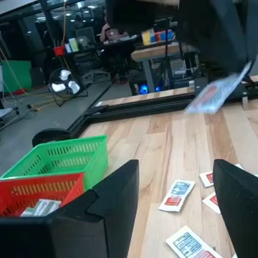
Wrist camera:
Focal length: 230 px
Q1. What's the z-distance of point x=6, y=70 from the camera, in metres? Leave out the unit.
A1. 5.05

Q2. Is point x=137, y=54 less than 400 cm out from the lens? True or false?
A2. true

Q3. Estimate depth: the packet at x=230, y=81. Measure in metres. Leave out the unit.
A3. 0.13

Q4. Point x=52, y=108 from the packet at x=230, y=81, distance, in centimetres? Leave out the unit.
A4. 448

